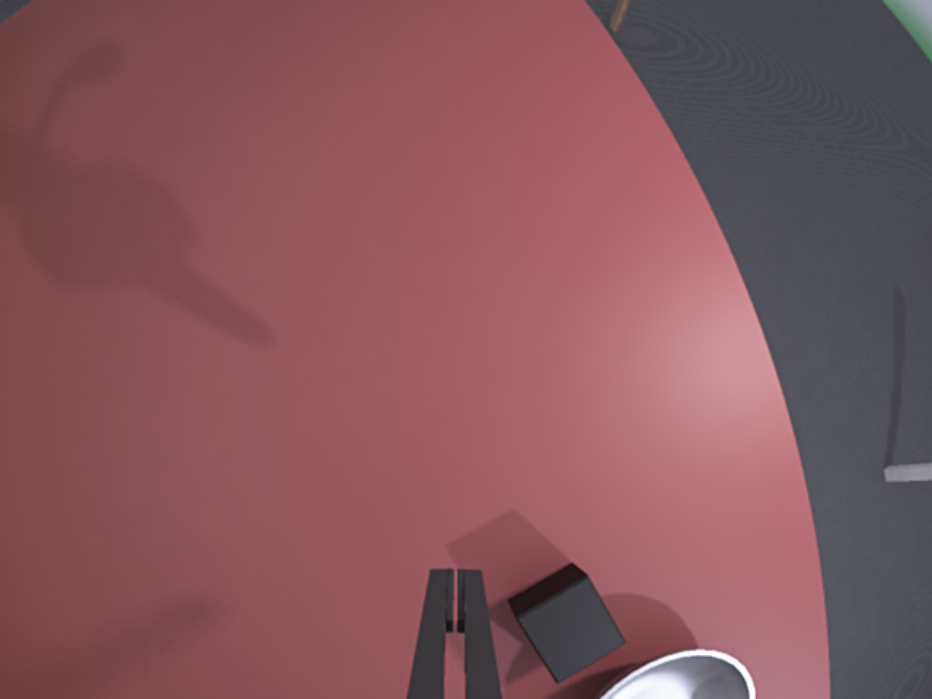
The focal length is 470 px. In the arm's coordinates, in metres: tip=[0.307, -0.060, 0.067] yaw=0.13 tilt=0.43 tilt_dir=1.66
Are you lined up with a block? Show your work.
Block: pixel (567, 622)
Going straight down, the gripper lands at: (452, 530)
Offset right in the picture ~ 0.059 m
Offset up in the picture ~ -0.045 m
Picture right, in the arm's axes = (cos(yaw), sin(yaw)) = (cos(0.13), sin(0.13)) = (0.992, 0.130)
Picture up, in the arm's axes = (-sin(yaw), cos(yaw)) = (-0.130, 0.992)
Move = offset right * picture right + offset up * picture up = 0.059 * (0.992, 0.130) + (-0.045) * (-0.130, 0.992) = (0.064, -0.037) m
Goal = tip + move = (0.307, -0.060) + (0.064, -0.037) = (0.371, -0.097) m
Length of the move = sqrt(0.064**2 + (-0.037)**2) = 0.074 m
Lined up (within 0.02 m)? 0.074 >= 0.02, so no
